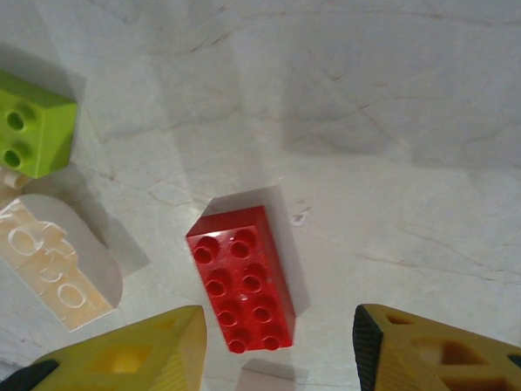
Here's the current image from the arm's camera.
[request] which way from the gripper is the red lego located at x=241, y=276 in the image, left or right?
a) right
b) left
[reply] b
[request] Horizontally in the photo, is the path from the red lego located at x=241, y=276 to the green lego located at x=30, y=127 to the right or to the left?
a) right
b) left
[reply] b
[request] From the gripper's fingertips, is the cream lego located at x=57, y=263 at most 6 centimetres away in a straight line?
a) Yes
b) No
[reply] b
